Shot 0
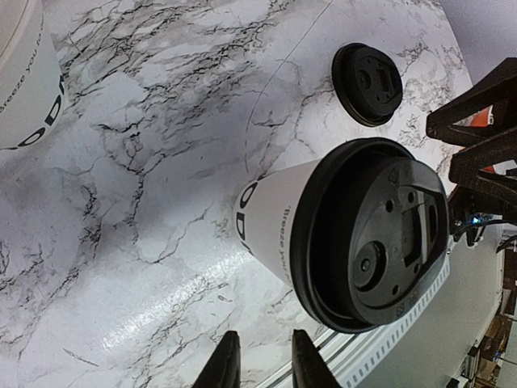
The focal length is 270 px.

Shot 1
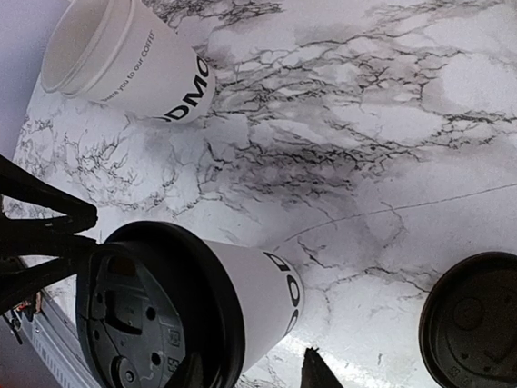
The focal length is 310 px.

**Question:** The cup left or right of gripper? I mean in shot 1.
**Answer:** left

